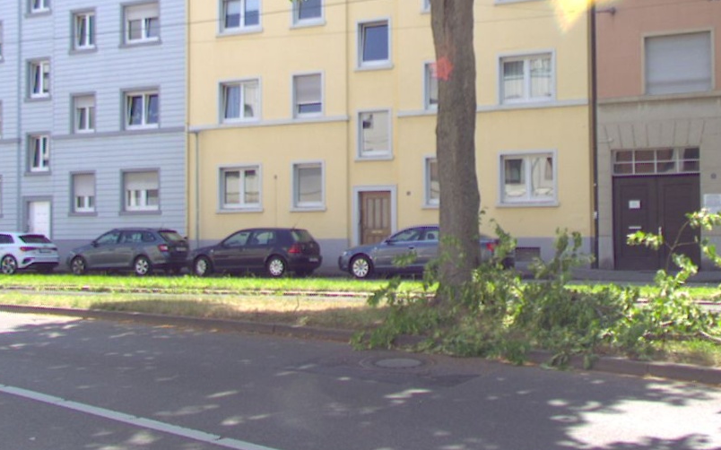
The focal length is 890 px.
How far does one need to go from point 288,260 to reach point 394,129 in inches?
241

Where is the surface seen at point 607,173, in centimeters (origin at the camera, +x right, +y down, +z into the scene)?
(713, -145, 2550)

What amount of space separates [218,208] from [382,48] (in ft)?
26.9

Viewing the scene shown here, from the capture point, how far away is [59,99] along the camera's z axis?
114 ft

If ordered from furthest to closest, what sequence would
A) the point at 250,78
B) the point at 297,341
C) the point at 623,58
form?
the point at 250,78
the point at 623,58
the point at 297,341

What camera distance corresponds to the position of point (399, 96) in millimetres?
28390

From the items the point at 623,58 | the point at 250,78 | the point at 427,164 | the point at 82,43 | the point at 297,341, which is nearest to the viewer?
the point at 297,341

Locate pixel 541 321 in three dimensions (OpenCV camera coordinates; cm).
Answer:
(193, 100, 948)

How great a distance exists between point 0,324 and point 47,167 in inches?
920

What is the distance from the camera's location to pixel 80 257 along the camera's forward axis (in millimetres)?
28653

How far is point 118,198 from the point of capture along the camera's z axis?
33.4 m

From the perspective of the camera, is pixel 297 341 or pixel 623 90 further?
pixel 623 90

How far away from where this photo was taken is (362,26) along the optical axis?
29.4 meters

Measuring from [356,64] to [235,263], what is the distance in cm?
781

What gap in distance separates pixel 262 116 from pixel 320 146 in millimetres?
2508

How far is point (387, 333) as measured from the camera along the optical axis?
9889 mm

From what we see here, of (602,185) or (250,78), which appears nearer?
(602,185)

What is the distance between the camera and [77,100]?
3452 cm

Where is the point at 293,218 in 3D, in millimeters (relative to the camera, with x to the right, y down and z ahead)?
(-2201, -223, 30097)

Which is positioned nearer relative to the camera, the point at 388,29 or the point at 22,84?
the point at 388,29

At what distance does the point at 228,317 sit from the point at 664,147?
19.7 meters

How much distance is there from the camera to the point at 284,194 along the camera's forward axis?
99.3ft

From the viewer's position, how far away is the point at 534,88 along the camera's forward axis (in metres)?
26.9
